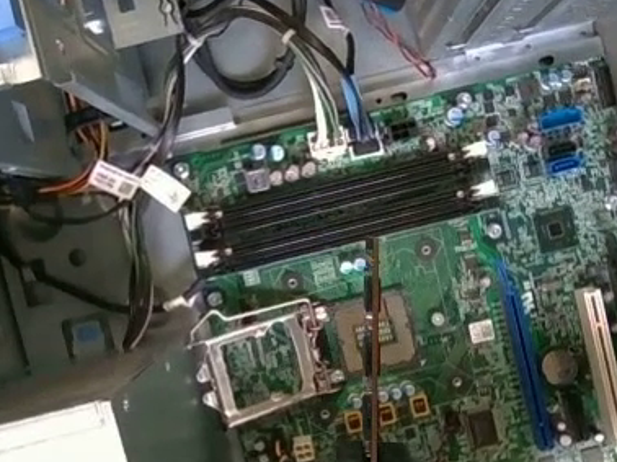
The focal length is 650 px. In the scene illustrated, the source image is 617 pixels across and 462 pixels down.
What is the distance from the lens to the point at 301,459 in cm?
34.3

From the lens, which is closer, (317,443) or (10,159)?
(10,159)

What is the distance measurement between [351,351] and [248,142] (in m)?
0.126

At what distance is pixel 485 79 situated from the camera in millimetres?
353

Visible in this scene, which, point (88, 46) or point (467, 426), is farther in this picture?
point (467, 426)

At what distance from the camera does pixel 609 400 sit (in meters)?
0.338

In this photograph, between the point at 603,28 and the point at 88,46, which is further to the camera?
the point at 603,28

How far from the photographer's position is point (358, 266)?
0.344 m

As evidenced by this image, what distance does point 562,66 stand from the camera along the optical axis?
0.348 meters

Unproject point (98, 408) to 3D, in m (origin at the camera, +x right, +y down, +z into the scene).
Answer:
(-0.069, 0.059, 0.211)

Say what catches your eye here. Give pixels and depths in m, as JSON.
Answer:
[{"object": "processor socket", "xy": [266, 363], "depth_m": 0.352}]

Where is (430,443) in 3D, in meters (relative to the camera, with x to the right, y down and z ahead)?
(0.068, 0.119, 0.353)

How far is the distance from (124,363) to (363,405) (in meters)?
0.132

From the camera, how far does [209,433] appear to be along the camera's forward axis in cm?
32.7

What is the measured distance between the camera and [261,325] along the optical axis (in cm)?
33.5

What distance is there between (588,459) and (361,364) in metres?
0.140

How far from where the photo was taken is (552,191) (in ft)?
1.145

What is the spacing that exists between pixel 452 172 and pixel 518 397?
131mm
